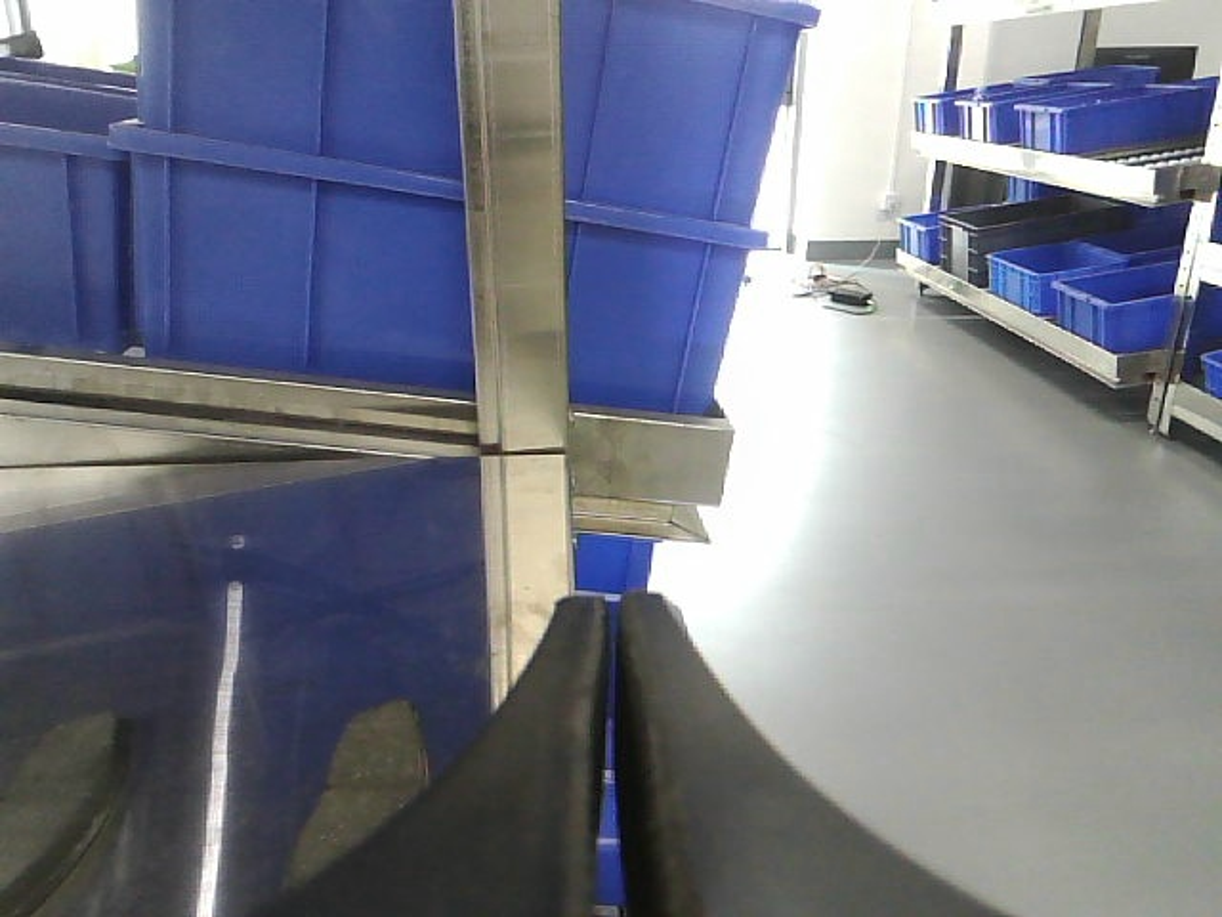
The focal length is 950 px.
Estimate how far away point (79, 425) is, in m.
0.64
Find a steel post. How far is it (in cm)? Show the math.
Location: (512, 232)
Edges: (475, 354), (567, 352)
Apparent size = √((567 − 475)² + (354 − 352)²) = 92 px
True size ≈ 6.2 cm
Depth = focal length × true size / apparent size = 950 × 6.2 / 92 = 64.0 cm
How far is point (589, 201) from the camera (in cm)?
69.4
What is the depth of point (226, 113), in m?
0.66
